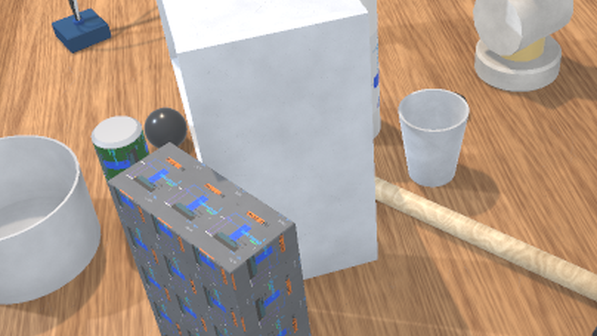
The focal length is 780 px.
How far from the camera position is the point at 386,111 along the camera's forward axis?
3.396ft

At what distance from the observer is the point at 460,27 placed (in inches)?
46.15

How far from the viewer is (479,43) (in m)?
1.073

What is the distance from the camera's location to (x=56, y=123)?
42.58 inches

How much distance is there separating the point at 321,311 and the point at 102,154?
0.280 m

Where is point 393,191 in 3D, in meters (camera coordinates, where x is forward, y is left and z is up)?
(0.883, -0.108, -0.027)

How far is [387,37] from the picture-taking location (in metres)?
1.168

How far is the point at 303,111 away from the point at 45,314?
365 mm

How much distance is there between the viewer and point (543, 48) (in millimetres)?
1036

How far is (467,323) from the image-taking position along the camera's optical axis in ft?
2.518

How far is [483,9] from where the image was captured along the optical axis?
3.320 feet

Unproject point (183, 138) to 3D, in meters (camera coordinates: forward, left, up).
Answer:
(1.002, 0.144, 0.037)
